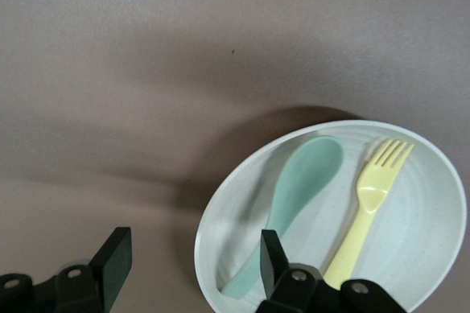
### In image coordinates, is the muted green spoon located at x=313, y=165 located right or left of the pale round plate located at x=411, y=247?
left

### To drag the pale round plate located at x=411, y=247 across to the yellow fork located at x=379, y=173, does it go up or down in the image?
up

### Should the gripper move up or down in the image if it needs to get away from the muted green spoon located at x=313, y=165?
down

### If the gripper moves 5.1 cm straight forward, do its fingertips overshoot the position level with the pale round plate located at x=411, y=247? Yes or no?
no

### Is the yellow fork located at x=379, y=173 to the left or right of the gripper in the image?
right

